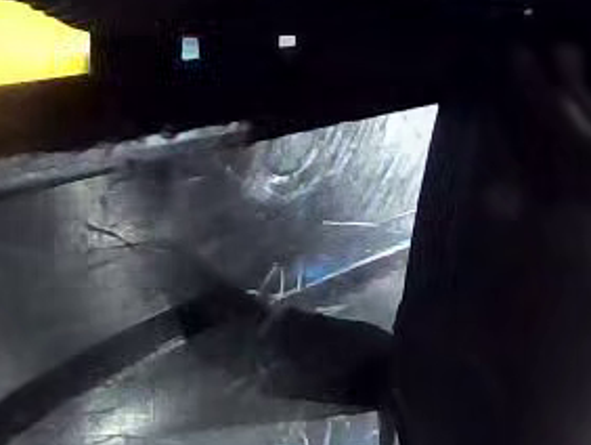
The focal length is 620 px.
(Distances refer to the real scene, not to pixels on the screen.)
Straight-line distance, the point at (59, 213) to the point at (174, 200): 0.015 m.
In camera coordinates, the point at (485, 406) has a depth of 0.068 m.
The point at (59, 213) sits 0.079 m from the camera.
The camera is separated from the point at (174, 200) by 0.084 m.
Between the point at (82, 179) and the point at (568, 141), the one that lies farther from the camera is the point at (82, 179).
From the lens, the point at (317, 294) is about 0.102 m away.
